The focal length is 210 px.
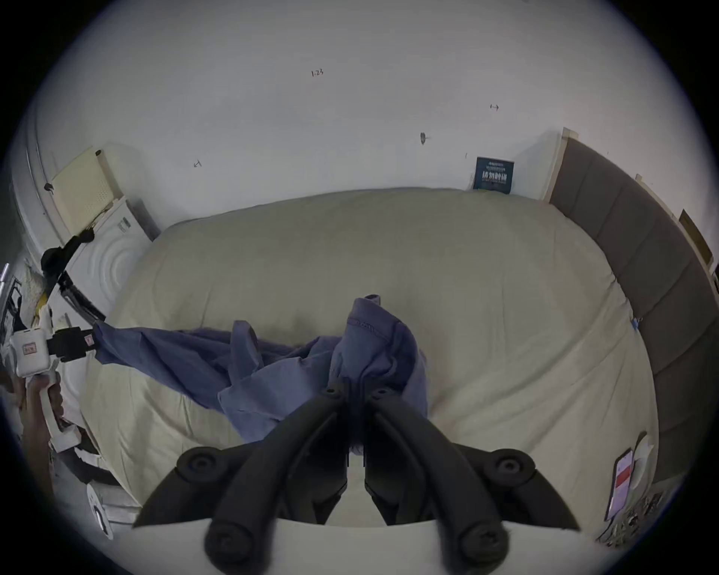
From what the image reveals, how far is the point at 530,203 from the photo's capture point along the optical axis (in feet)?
2.012

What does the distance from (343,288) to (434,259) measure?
214mm

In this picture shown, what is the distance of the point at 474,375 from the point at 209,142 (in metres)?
1.164

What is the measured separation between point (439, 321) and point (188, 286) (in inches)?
26.77

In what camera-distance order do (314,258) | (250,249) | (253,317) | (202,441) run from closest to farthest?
1. (202,441)
2. (253,317)
3. (314,258)
4. (250,249)

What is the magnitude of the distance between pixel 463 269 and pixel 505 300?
114 millimetres

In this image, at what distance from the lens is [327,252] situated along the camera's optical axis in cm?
52.1

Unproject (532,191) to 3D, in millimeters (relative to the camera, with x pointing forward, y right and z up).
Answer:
(671, 764, 427)

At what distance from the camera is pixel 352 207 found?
0.663 metres

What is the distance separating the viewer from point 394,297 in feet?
1.334

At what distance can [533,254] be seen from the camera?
0.429 metres

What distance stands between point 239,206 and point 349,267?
756mm

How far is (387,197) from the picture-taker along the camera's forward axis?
27.25 inches

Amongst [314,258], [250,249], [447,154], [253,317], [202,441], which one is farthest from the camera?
[447,154]

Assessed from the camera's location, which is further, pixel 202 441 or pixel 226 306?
pixel 226 306

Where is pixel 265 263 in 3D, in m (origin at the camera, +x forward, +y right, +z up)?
(0.523, -0.247, 0.064)

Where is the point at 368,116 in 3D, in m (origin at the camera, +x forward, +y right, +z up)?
(0.575, 0.031, 0.585)

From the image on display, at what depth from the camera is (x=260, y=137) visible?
0.625m

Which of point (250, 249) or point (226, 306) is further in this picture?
point (250, 249)

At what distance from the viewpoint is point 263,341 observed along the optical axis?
0.363m

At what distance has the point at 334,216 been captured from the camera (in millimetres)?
633

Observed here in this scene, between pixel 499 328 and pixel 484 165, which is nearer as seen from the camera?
pixel 499 328

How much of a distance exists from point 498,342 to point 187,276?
2.777ft
